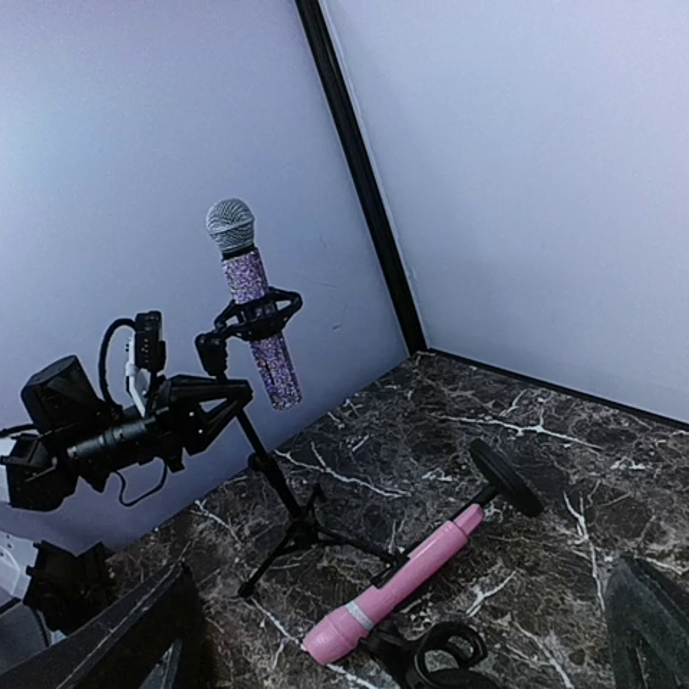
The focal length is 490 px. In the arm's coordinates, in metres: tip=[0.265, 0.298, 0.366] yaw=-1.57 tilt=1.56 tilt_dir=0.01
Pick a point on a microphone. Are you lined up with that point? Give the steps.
Microphone: pixel (230, 218)
Going straight down, the gripper lands: below the picture
Error right in the picture: about -0.168 m
Error up in the picture: about 0.402 m
Picture right, in the arm's axes = (cos(yaw), sin(yaw)) = (cos(-1.57), sin(-1.57)) = (0.001, -1.000)
Picture up, in the arm's axes = (-sin(yaw), cos(yaw)) = (1.000, 0.001)
Move = error right * picture right + error up * picture up = -0.168 * (0.001, -1.000) + 0.402 * (1.000, 0.001) = (0.402, 0.168) m
New position = tip + move = (0.265, 0.298) + (0.402, 0.168) = (0.667, 0.466) m
Distance to move = sqrt(0.402^2 + 0.168^2) = 0.436 m
Lined up (within 0.02 m)? 0.436 >= 0.02, so no
